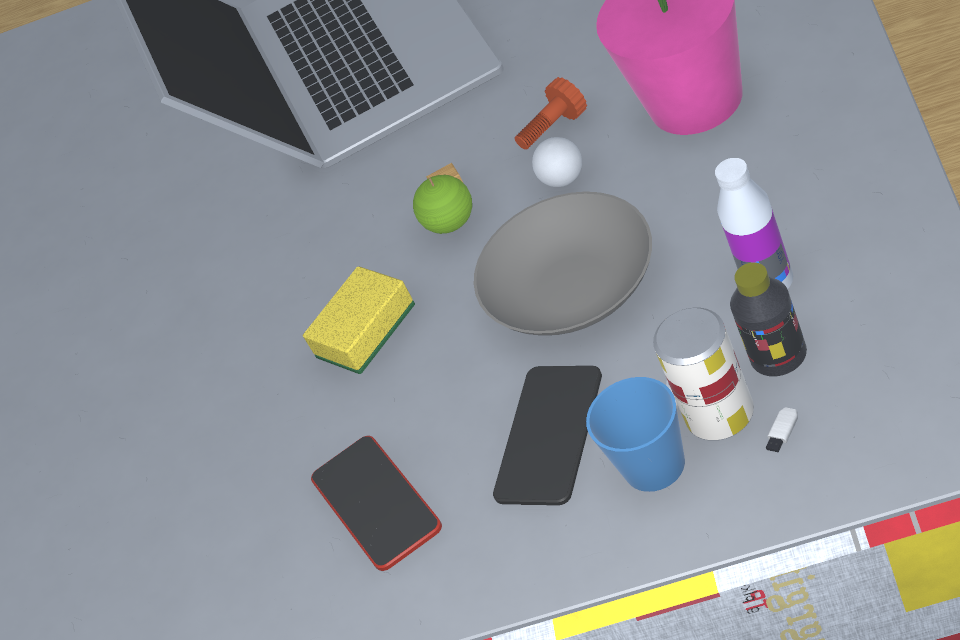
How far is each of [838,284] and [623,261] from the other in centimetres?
22.6

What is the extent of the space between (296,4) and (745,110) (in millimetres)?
655

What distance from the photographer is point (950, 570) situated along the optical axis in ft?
4.826

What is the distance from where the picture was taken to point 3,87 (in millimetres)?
2581

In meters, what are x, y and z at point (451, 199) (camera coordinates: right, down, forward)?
(-0.030, -0.128, 2.081)

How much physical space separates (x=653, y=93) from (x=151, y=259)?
0.619 m

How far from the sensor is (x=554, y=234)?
2048mm

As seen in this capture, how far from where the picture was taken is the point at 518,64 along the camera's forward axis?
7.431 feet

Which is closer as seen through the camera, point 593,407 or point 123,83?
point 593,407

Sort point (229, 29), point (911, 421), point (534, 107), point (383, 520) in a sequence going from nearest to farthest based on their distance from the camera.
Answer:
point (911, 421)
point (383, 520)
point (534, 107)
point (229, 29)

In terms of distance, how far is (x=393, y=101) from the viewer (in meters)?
2.277

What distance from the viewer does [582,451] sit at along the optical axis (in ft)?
6.115

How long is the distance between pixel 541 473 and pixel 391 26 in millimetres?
735

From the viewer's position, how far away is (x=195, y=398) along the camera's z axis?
208.7 centimetres

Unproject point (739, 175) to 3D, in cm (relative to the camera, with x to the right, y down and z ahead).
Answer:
(23.9, -13.3, 180.8)

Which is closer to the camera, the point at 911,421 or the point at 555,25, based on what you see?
the point at 911,421

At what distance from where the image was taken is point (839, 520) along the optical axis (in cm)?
172.2
